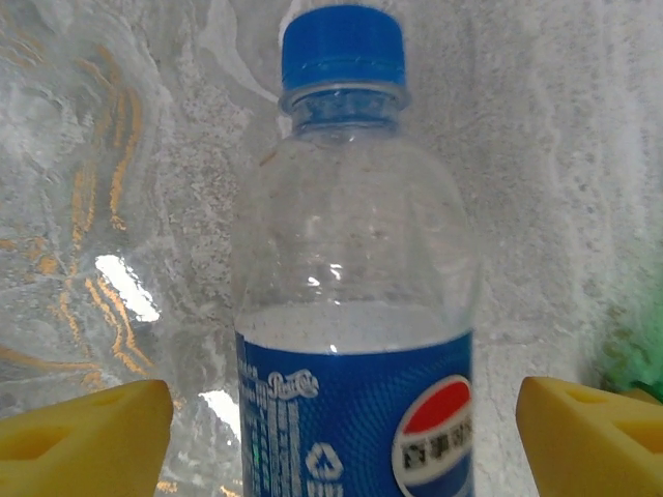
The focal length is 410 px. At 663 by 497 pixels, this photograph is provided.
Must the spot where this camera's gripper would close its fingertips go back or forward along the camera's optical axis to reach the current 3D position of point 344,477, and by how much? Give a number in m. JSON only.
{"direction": "back", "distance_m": 0.019}

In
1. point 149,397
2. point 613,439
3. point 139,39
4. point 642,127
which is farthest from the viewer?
point 642,127

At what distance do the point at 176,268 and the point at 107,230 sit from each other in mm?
23

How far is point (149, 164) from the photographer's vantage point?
120mm

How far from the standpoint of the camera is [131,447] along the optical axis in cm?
7.8

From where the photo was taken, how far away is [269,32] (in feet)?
0.397

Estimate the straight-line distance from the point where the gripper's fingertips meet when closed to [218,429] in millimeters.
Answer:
58

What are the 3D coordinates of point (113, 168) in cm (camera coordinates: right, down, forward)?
(-6.6, -2.4, 11.9)

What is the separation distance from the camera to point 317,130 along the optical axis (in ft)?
0.312

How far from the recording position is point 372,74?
9.0 centimetres

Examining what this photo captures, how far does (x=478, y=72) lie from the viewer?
0.427 ft

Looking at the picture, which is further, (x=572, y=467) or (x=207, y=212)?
(x=207, y=212)

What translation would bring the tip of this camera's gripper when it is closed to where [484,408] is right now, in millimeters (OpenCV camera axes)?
(50, 20, 47)

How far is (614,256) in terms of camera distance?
14.2 centimetres

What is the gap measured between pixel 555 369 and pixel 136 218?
148 mm

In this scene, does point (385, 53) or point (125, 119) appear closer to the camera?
point (385, 53)

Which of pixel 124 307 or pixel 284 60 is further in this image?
pixel 124 307

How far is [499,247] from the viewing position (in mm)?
136

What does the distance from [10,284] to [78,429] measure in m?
0.075

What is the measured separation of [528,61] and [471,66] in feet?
0.065

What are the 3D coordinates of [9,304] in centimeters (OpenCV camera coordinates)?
(-9.6, 1.6, 11.8)

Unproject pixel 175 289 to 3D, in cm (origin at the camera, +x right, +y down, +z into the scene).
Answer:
(-4.9, 1.2, 12.4)

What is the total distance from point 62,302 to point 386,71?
113mm

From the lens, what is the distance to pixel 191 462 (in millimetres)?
129

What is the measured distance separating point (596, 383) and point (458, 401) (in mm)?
95

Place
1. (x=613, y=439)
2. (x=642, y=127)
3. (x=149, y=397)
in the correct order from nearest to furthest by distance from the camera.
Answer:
(x=613, y=439), (x=149, y=397), (x=642, y=127)

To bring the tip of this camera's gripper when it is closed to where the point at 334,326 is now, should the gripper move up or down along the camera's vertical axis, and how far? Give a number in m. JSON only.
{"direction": "up", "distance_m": 0.021}
